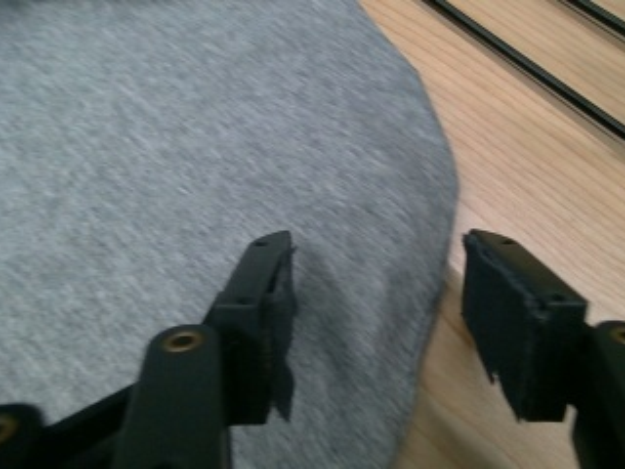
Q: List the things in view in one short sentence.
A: In view are a grey piece of fabric, a light wood-grain surface, dark strips at the top right and two black gripper fingers.
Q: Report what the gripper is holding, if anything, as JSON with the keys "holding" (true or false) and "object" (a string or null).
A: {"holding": false, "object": null}
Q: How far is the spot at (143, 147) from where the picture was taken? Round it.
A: Approx. 5 in
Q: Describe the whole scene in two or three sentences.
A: A piece of grey, heathered fabric with a curved edge lies on a light wood-grain surface. Two black gripper fingers reach in from the bottom, open on either side of the fabric's edge. Thin dark strips run diagonally across the top right corner.
